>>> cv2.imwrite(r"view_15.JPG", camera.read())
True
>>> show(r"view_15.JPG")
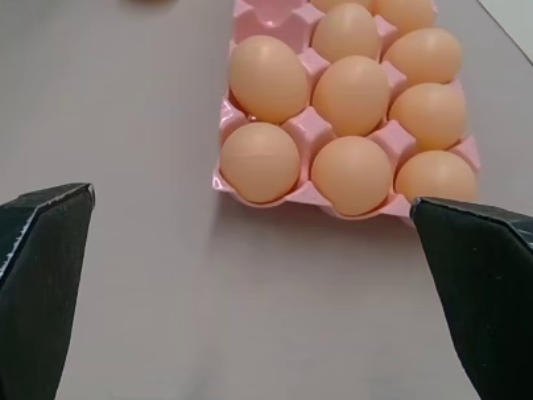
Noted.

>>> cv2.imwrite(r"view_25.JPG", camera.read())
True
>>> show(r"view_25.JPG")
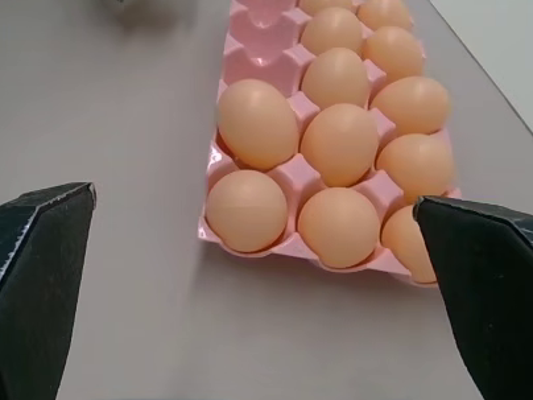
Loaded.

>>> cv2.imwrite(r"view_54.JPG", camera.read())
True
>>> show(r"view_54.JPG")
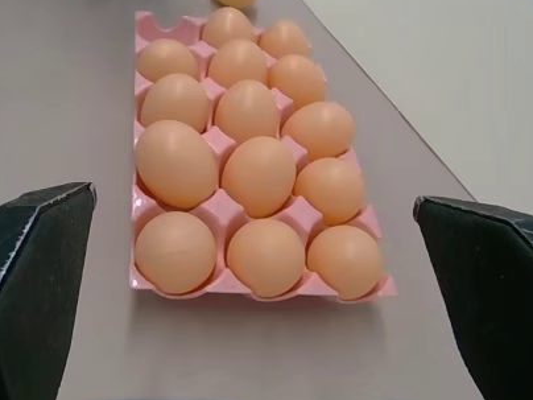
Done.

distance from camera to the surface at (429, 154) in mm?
403 mm

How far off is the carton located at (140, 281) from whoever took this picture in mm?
233 mm

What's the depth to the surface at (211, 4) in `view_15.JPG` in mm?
370 mm

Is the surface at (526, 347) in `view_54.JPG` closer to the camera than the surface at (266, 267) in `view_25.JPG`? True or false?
true

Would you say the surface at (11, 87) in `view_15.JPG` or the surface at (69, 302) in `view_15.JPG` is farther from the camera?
the surface at (11, 87) in `view_15.JPG`

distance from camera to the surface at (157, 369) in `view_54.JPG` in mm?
238 mm

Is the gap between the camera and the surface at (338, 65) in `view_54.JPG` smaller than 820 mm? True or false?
true

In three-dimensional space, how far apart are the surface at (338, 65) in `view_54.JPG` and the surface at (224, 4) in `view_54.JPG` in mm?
111 mm

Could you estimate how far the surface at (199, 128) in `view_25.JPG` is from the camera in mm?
316 mm

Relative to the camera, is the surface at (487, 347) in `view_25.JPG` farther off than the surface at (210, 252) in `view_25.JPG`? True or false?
false

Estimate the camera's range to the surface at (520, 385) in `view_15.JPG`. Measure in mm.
77 mm

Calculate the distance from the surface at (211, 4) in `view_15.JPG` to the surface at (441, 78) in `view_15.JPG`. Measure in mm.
169 mm

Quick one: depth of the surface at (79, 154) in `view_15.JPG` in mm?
273 mm

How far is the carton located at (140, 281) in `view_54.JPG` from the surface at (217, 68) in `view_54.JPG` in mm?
166 mm

